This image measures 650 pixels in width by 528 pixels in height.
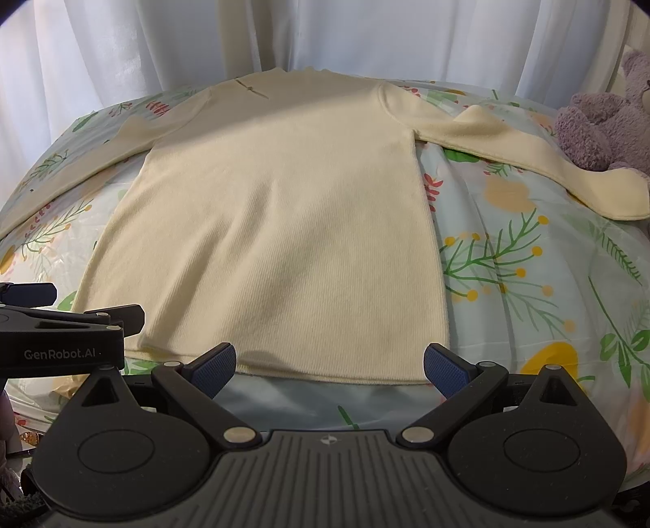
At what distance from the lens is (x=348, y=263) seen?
0.274 m

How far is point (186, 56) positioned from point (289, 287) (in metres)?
0.613

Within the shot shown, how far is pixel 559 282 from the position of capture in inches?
9.67

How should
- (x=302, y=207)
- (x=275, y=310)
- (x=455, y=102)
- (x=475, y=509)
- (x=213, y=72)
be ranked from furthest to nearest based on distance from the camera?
(x=213, y=72)
(x=455, y=102)
(x=302, y=207)
(x=275, y=310)
(x=475, y=509)

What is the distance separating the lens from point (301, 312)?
24.9 centimetres

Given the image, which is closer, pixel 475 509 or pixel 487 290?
pixel 475 509

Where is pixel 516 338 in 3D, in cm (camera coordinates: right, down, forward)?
(16.7, 5.7, 23.1)

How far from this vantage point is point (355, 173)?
0.338m

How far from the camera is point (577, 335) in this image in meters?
0.213

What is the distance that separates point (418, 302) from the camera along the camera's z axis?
0.253m

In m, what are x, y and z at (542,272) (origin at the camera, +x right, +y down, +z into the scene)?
(0.219, -0.004, 0.258)

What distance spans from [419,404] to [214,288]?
20.0 cm

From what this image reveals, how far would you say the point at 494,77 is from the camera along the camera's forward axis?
1.649ft

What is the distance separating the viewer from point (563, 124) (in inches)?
13.76

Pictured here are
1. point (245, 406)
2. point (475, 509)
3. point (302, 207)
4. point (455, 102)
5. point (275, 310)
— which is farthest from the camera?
point (455, 102)

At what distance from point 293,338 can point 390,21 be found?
2.046 ft

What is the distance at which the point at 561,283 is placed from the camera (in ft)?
0.803

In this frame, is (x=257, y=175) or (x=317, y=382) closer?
(x=317, y=382)

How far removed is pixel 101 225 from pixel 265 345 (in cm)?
29.7

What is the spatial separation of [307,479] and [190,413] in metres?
0.034

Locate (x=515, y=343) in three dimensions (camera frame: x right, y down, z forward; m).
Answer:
(0.165, 0.060, 0.229)

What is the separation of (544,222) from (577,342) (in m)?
0.142

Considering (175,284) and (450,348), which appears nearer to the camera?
(450,348)
